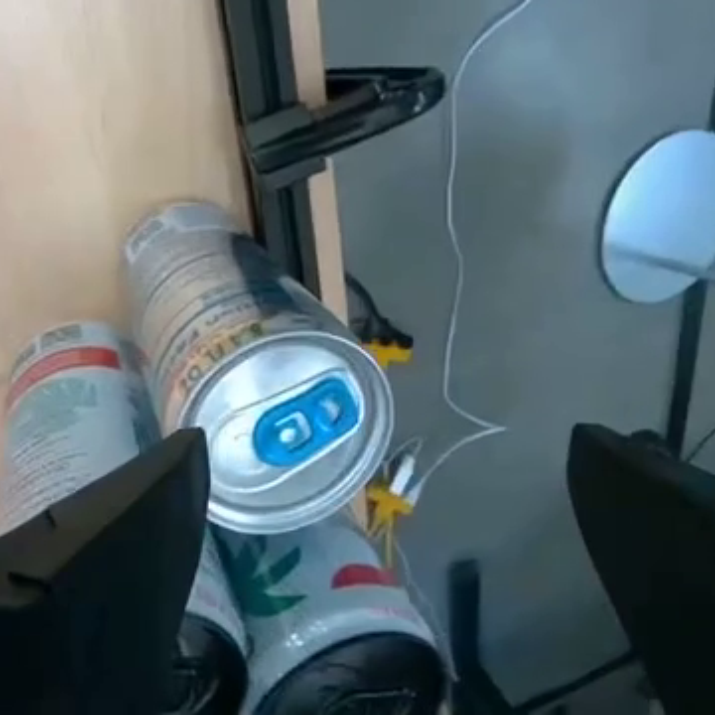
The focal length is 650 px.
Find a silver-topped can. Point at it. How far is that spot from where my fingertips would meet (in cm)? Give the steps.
Where the fingertips would meet: at (387, 469), depth ≈ 10.9 cm
Silver-topped can: at (265, 376), depth ≈ 14.3 cm
Forward = object depth − fingertip depth = 14.3 − 10.9 = 3.4 cm
Right of the fingertips ≈ -2.3 cm
Down from the fingertips ≈ -1.5 cm
Distance = √(forward² + right² + down²) = √(3.4² + (-2.3)² + (-1.5)²) = 4.4 cm
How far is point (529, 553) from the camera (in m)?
1.704
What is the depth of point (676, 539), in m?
0.081
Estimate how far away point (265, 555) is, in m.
0.172
